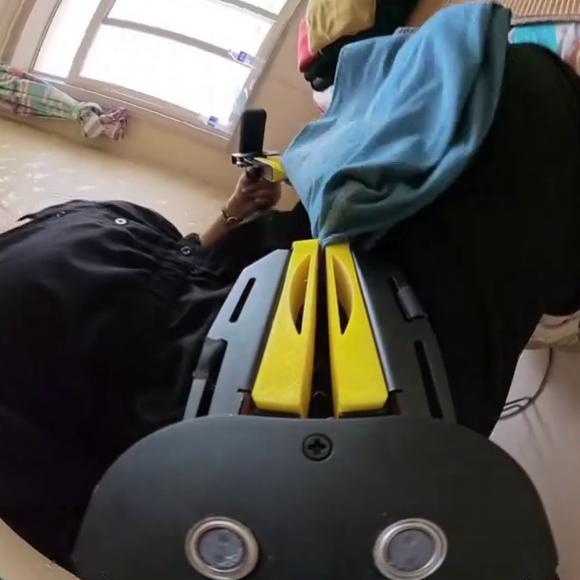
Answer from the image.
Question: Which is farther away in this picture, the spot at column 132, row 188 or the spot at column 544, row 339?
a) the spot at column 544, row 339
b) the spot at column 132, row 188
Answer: b

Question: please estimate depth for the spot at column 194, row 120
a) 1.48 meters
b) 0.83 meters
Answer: a

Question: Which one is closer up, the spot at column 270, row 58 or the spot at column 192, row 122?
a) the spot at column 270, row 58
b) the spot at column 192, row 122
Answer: a

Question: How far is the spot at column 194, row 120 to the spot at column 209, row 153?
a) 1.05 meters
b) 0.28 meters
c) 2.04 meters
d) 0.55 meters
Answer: b

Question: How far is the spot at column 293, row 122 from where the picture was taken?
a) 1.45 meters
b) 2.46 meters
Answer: a

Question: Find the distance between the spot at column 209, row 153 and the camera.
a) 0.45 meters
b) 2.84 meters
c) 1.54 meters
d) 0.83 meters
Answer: c

